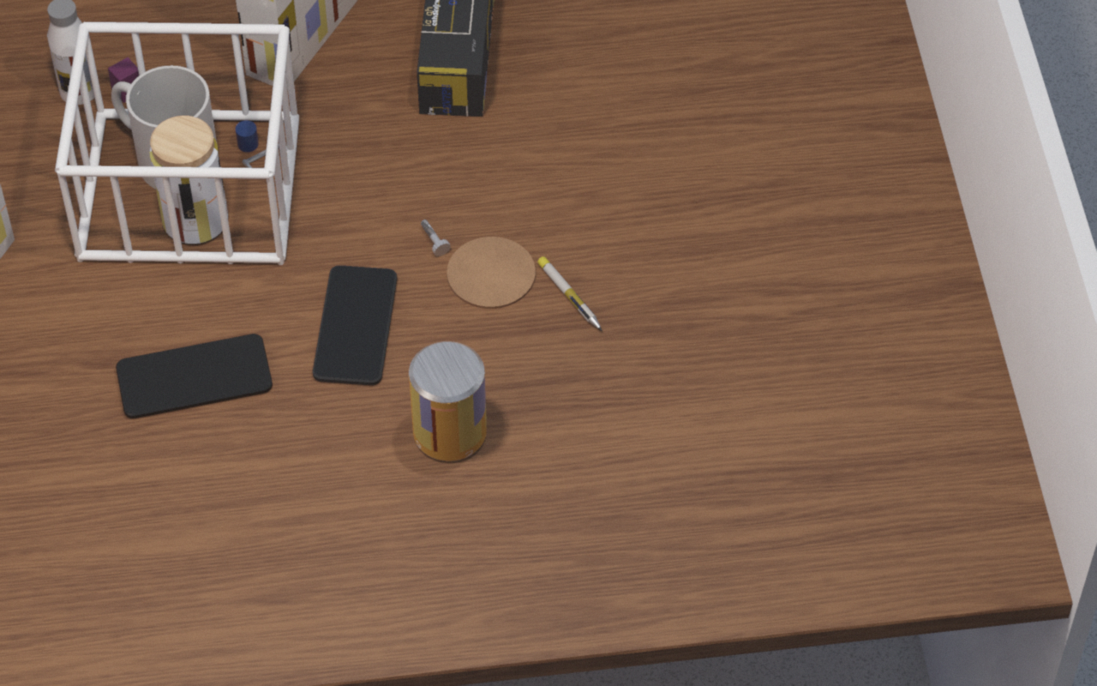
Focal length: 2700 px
The range from the camera to the surface at <416, 26> is 306cm.
In this image, the depth of the jar at pixel <188, 193> is roughly 280cm.
The cylinder at pixel <247, 136> sits 292cm from the camera.
The camera's distance to the coaster at pixel <491, 273> comes out to 284cm.
The camera's distance to the bolt at pixel <439, 243> comes out to 285cm.
The Euclidean distance from the cylinder at pixel <247, 136> to the coaster at pixel <491, 273> measures 32cm.
